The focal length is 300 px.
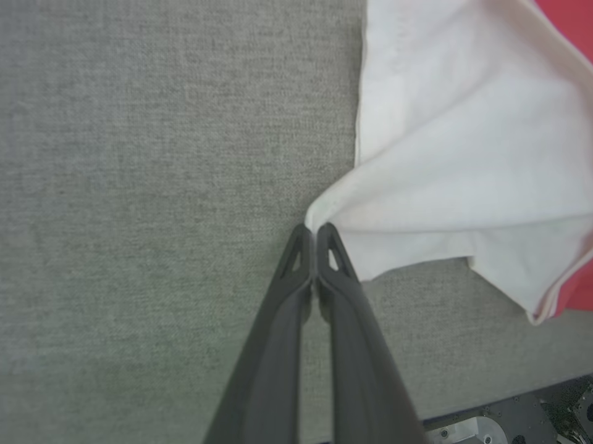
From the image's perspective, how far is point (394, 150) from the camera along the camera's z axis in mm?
106

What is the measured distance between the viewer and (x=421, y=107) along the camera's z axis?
11.1 cm

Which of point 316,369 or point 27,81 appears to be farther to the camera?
point 316,369

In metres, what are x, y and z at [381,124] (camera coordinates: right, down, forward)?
(0.031, -0.036, 0.108)

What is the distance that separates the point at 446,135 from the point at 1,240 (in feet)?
0.488

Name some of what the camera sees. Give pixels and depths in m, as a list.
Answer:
- sleeve (465, 154): 0.113 m

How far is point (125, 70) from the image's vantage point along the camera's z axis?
91mm

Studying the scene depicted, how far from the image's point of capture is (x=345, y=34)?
105 millimetres

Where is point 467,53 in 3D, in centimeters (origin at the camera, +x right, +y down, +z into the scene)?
(6.7, -6.6, 11.2)

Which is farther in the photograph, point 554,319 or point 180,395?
point 554,319

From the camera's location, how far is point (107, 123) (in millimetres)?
91

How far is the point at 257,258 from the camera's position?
0.103m

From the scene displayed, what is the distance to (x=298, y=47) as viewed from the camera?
101mm

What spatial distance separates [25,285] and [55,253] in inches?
0.52

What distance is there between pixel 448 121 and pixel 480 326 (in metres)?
0.086

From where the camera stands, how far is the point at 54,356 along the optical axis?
0.093 metres
